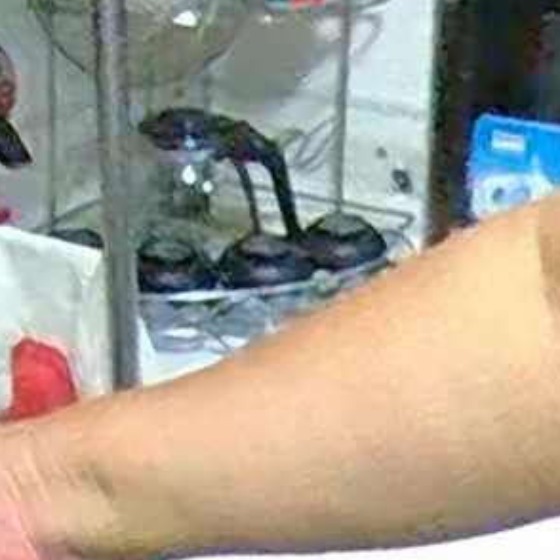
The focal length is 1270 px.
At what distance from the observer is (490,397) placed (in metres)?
0.400

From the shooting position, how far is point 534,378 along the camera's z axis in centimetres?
39.5

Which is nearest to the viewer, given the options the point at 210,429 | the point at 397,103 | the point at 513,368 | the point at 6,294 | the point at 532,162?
the point at 513,368

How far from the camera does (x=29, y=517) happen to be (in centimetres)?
46.9

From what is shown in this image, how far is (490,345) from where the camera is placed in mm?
398

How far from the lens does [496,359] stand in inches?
15.65

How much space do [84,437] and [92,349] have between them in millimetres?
231

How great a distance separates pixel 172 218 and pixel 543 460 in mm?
735

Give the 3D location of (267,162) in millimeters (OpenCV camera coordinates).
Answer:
(-11, -102, 1109)

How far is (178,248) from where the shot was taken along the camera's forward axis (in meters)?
0.996

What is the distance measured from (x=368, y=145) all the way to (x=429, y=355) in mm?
695

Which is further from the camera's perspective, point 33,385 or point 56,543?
point 33,385

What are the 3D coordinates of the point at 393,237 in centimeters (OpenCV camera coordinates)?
(9.4, -3.6, 105.6)

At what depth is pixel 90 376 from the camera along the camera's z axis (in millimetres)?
708

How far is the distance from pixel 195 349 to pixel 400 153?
0.249 metres

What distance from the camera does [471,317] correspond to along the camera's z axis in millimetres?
404

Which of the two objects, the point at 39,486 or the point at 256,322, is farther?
the point at 256,322

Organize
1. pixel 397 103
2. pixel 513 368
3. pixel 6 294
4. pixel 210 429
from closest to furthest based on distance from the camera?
pixel 513 368 < pixel 210 429 < pixel 6 294 < pixel 397 103

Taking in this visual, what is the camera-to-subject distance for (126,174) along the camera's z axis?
1.039 metres

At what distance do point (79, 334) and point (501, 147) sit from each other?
1.360ft

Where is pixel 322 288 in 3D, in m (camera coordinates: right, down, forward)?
(0.034, 0.007, 1.023)

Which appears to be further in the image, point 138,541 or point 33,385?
point 33,385

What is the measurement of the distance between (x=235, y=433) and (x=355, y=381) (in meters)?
0.046
